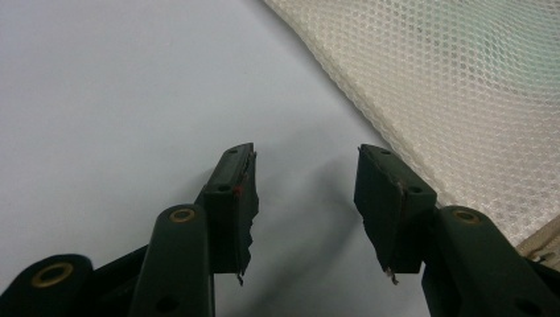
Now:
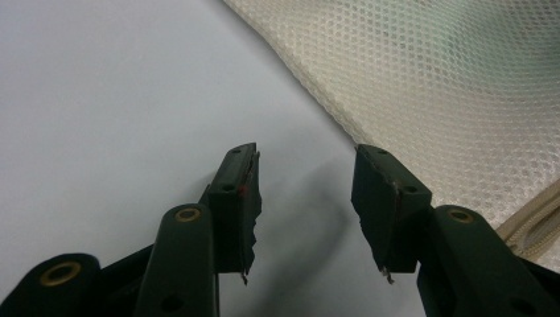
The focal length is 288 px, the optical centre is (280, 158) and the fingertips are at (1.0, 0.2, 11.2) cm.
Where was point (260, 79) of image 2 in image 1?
[288, 71]
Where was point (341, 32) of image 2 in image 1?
[373, 26]
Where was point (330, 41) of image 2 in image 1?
[362, 35]
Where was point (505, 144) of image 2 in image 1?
[542, 148]
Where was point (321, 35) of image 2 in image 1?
[353, 28]
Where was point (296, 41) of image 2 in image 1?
[327, 33]
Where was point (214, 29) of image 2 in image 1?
[242, 18]
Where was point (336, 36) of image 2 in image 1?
[368, 30]
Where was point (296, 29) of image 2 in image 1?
[327, 21]
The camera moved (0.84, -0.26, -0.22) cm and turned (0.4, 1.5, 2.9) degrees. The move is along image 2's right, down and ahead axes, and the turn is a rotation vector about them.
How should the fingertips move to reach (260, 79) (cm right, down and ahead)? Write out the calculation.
Match in image 1: (288, 71)
Lens distortion: small
Without the rotation = (288, 71) rotated by (-0.4, -1.5, -2.9) degrees = (276, 73)
Shift in x = 276 - 260 = 16 px
Pixels from centre = 276 - 280 = -4 px
Depth = (focal length · move right - pixels from centre · move ahead) / shift = (288 · 0.84 - (-4) · (-0.22)) / 16 = (241.92 - 0.88) / 16 = 241.04 / 16 = 15.1 cm
Right of the camera = (x - centre x) · depth / focal length = (260 - 280) · 15.1 / 288 = -1.0 cm
Down from the camera = (y - centre y) · depth / focal length = (79 - 158) · 15.1 / 288 = -4.1 cm
Offset = (right, down, depth) - fingertips = (-1.0, -4.1, 15.1) - (1.0, 0.2, 11.2) = (-2.0, -4.3, 3.9) cm
Would closing now pinch that exact spot? no
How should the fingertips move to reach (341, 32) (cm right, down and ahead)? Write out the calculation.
Match in image 1: (373, 26)
Lens distortion: small
Without the rotation = (373, 26) rotated by (-0.4, -1.5, -2.9) degrees = (358, 25)
Shift in x = 358 - 341 = 17 px
Pixels from centre = 358 - 280 = 78 px
Depth = (focal length · move right - pixels from centre · move ahead) / shift = (288 · 0.84 - 78 · (-0.22)) / 17 = (241.92 - (-17.16)) / 17 = 259.08 / 17 = 15.2 cm
Right of the camera = (x - centre x) · depth / focal length = (341 - 280) · 15.2 / 288 = 3.2 cm
Down from the camera = (y - centre y) · depth / focal length = (32 - 158) · 15.2 / 288 = -6.6 cm
Offset = (right, down, depth) - fingertips = (3.2, -6.6, 15.2) - (1.0, 0.2, 11.2) = (2.2, -6.8, 4.0) cm
Would closing now pinch that exact spot? no
